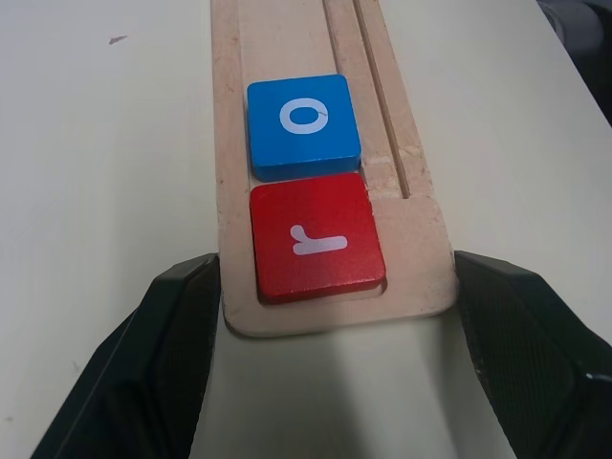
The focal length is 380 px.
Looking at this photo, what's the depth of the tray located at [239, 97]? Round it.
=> around 12 cm
